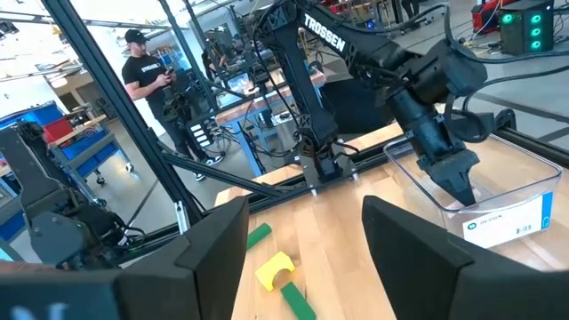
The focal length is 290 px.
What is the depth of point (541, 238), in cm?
38.7
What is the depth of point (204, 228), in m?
0.08
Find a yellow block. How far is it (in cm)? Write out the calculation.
Pixel: (279, 262)
Opposite edges: (260, 283), (289, 257)
Size in pixels = sqrt((289 - 260)^2 + (283 - 257)^2) = 39 px
Physical size: about 6.4 cm
Depth = focal length * physical size / size in pixels = 290 * 6.4 / 39 = 47.6 cm
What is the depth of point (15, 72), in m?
3.81
